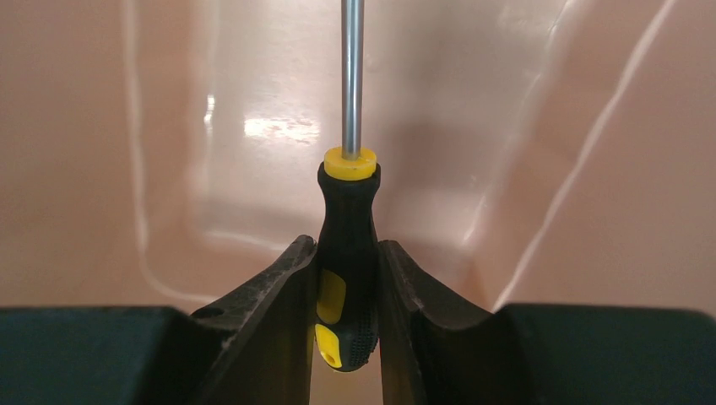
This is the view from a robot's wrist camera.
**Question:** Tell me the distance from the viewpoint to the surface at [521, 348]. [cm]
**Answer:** about 3.1 centimeters

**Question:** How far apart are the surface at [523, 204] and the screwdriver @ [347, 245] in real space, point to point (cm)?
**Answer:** about 11.0 centimeters

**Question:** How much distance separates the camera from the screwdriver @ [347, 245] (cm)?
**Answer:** about 11.6 centimeters

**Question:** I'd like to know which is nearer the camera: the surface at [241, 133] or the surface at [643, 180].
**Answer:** the surface at [643, 180]

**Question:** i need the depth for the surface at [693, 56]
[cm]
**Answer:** about 11.7 centimeters

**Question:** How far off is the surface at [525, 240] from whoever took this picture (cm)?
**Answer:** about 18.0 centimeters

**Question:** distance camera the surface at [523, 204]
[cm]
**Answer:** about 18.3 centimeters

